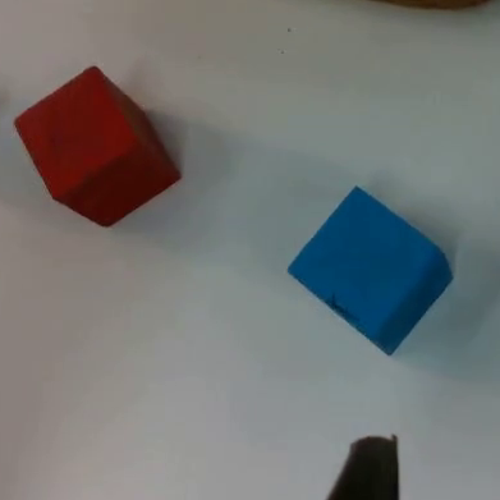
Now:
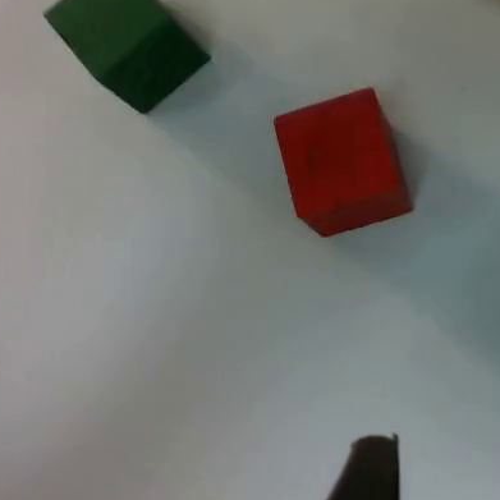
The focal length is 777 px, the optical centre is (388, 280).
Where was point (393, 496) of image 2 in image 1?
on the gripper
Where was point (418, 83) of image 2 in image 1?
[160, 67]
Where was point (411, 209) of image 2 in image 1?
[179, 177]
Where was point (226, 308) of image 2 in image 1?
[32, 318]
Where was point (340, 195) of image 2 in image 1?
[87, 164]
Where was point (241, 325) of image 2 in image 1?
[48, 329]
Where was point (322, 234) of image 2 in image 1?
[100, 223]
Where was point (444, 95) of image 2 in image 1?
[185, 69]
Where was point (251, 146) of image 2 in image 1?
[23, 168]
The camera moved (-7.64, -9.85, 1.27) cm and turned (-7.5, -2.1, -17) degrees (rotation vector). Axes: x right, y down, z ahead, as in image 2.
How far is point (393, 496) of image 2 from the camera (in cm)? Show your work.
In image 1: it moves with the camera, so can't triangulate
Depth ≈ 9.6 cm
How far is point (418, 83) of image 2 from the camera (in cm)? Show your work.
In image 1: (160, 67)
Lens distortion: small
Without the rotation = (160, 67) rotated by (7.5, 2.1, 17) degrees = (270, -100)
Parallax in y = -100 − 83 = -183 px
Pixels from centre = -100 − 280 = -380 px
Depth = (focal length × move down − pixels from centre × move ahead) / parallax = (777 × (-9.85) − (-380) × 1.27) / (-183) = (-7653.45 − (-482.6)) / (-183) = -7170.85 / (-183) = 39.2 cm
